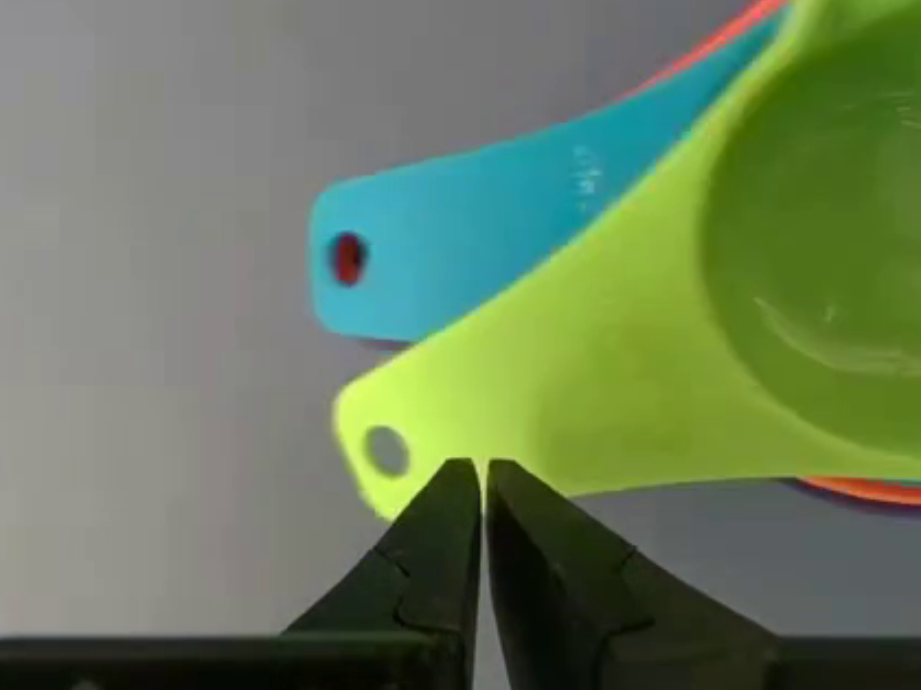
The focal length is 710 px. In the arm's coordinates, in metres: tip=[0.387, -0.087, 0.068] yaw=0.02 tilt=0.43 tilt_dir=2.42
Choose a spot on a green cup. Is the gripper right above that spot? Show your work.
Green cup: pixel (849, 207)
Where the gripper would land: (549, 427)
Offset right in the image ~ 0.054 m
Offset up in the image ~ 0.044 m
Image right, in the arm's axes = (cos(yaw), sin(yaw)) = (cos(0.02), sin(0.02)) = (1.000, 0.020)
Image up, in the arm's axes = (-sin(yaw), cos(yaw)) = (-0.020, 1.000)
Move = offset right * image right + offset up * image up = 0.054 * (1.000, 0.020) + 0.044 * (-0.020, 1.000) = (0.053, 0.045) m
Target = tip + move = (0.387, -0.087) + (0.053, 0.045) = (0.440, -0.042) m
Length of the move = sqrt(0.053**2 + 0.045**2) = 0.070 m
Lined up (within 0.02 m)? 0.070 >= 0.02, so no
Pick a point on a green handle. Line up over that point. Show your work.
Green handle: pixel (474, 412)
Where the gripper would land: (549, 427)
Offset right in the image ~ -0.004 m
Offset up in the image ~ 0.010 m
Image right, in the arm's axes = (cos(yaw), sin(yaw)) = (cos(0.02), sin(0.02)) = (1.000, 0.020)
Image up, in the arm's axes = (-sin(yaw), cos(yaw)) = (-0.020, 1.000)
Move = offset right * image right + offset up * image up = -0.004 * (1.000, 0.020) + 0.010 * (-0.020, 1.000) = (-0.004, 0.010) m
Target = tip + move = (0.387, -0.087) + (-0.004, 0.010) = (0.383, -0.077) m
Length of the move = sqrt((-0.004)**2 + 0.010**2) = 0.011 m
Lined up already (within 0.02 m)? 0.011 < 0.02, so yes
